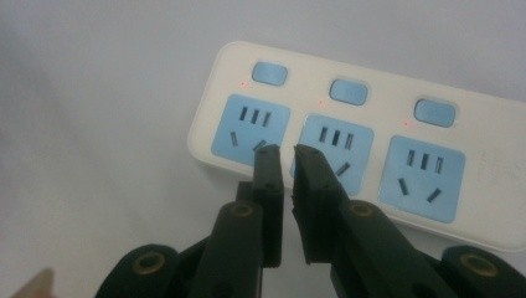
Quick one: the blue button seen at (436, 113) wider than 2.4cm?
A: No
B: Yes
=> A
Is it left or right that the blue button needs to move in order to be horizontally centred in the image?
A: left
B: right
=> A
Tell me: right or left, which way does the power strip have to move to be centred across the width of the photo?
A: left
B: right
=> A
